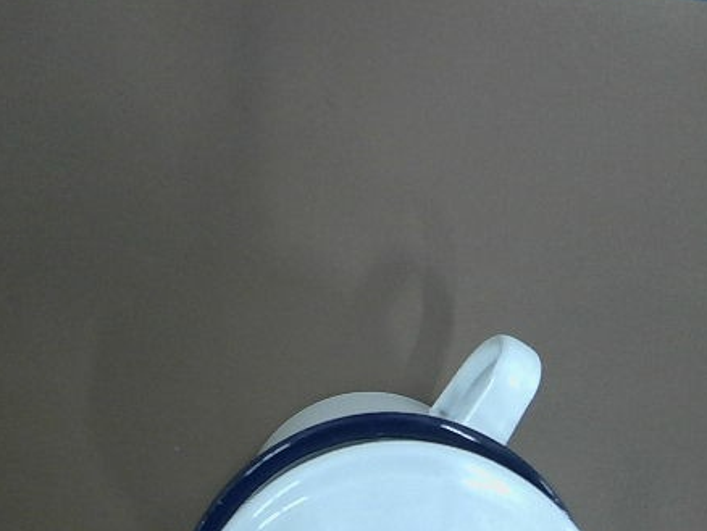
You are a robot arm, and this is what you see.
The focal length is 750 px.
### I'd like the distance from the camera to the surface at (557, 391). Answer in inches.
Roughly 11.4 inches

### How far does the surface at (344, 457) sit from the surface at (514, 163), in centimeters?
Roughly 16.7 centimeters

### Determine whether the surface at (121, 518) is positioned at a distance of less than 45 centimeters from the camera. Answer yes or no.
Yes

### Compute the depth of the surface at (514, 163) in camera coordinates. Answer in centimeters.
Roughly 29.2 centimeters

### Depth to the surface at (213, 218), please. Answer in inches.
Roughly 11.4 inches

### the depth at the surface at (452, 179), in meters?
Roughly 0.291 meters

